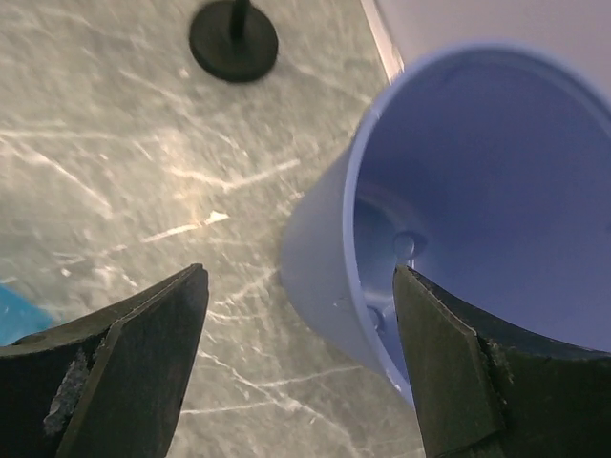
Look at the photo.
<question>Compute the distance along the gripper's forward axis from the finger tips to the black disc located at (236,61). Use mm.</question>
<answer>Approximately 361 mm</answer>
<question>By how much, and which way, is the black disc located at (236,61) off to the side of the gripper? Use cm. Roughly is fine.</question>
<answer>Left by 9 cm</answer>
